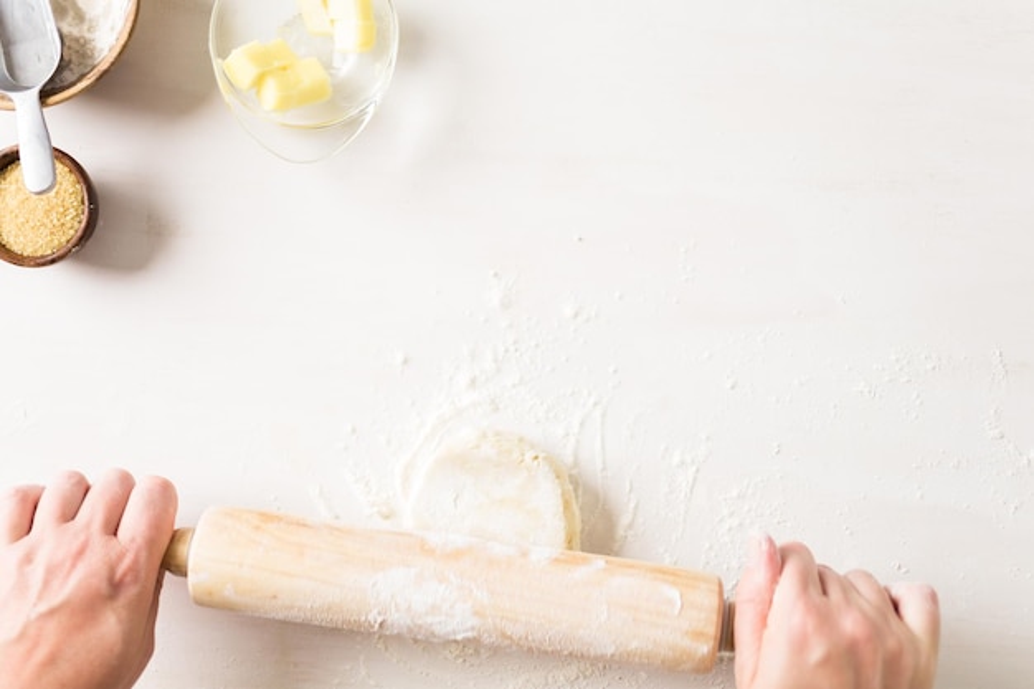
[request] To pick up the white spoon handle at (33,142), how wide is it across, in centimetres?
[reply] 1.5 centimeters
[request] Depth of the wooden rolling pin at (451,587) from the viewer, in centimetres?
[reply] 90.7 centimeters
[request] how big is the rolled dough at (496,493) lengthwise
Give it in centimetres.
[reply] 8.6 centimeters
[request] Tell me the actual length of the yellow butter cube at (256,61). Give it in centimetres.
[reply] 3.5 centimeters
